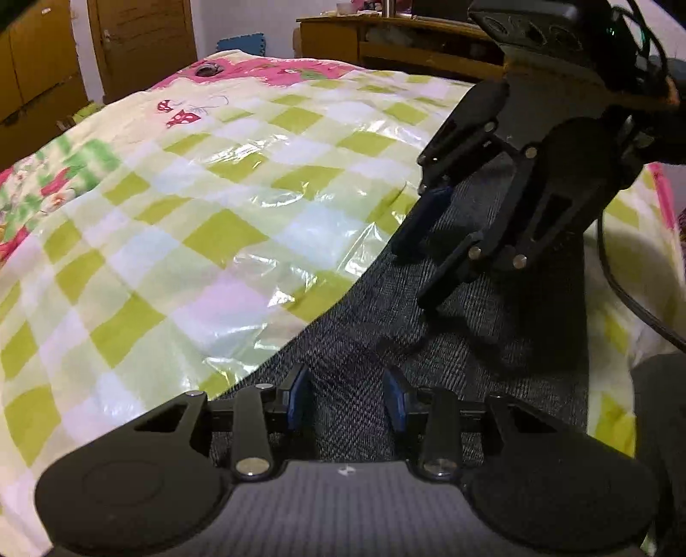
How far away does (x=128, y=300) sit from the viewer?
20.5 centimetres

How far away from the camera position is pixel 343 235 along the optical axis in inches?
9.94

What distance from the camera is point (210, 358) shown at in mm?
177

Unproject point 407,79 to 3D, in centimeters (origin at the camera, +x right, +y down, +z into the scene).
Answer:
(14.6, -51.2, 61.2)

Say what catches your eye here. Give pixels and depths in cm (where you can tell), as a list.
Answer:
- wooden desk [386, 38]: 98.4 cm
- black cable [613, 284]

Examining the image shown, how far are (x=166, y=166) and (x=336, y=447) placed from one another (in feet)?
1.261

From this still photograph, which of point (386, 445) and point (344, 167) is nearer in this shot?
point (386, 445)

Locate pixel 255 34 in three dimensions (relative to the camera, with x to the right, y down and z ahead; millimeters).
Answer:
(-650, -1891, 1647)

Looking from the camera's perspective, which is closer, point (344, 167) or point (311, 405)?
point (311, 405)

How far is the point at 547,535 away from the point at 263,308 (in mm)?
194

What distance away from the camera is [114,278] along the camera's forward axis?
0.716 feet

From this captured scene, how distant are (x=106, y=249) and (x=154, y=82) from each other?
2.676 m

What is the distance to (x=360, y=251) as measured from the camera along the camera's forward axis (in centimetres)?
24.2

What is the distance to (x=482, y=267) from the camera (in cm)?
14.9

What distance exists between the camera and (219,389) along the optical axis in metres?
0.165

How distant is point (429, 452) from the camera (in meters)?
0.063

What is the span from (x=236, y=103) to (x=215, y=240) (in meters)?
0.384

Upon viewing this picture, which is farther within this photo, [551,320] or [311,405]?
[551,320]
